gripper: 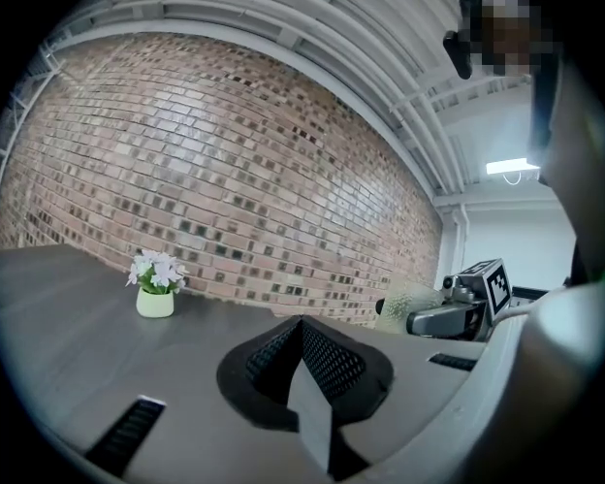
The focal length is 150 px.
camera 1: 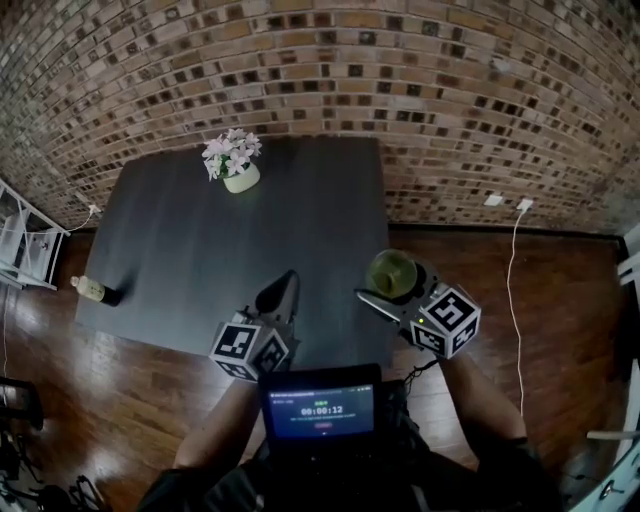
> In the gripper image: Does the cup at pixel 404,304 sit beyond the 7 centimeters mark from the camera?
yes
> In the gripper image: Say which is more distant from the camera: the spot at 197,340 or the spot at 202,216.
the spot at 202,216
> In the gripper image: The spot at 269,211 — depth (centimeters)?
72.0 centimeters
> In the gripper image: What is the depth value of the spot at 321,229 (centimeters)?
86.9 centimeters
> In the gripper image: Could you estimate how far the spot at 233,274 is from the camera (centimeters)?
65.6 centimeters
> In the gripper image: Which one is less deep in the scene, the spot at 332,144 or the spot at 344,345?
the spot at 344,345
